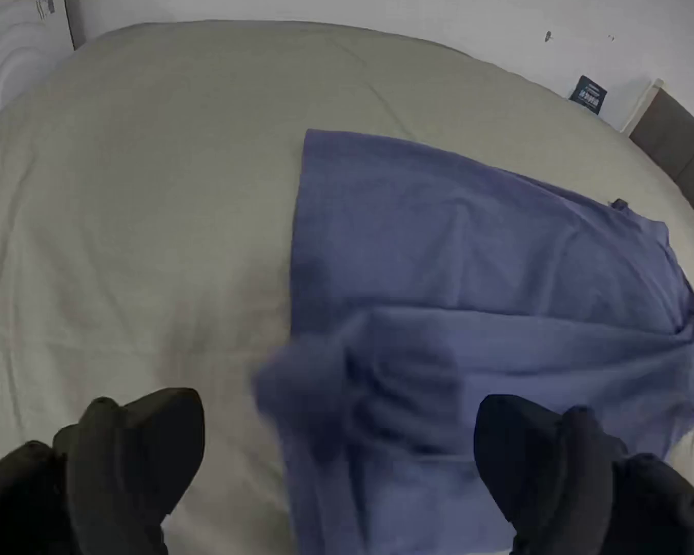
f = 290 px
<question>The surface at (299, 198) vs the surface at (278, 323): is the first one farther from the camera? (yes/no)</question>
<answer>Yes</answer>
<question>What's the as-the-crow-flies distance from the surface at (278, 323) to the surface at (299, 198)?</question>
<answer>3.7 in</answer>
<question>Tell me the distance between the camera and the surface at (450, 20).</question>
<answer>23.9 in</answer>
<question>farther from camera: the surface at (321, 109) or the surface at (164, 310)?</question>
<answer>The surface at (321, 109)</answer>
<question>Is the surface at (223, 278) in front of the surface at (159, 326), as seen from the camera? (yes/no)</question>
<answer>No</answer>
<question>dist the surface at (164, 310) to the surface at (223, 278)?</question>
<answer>1.6 in</answer>
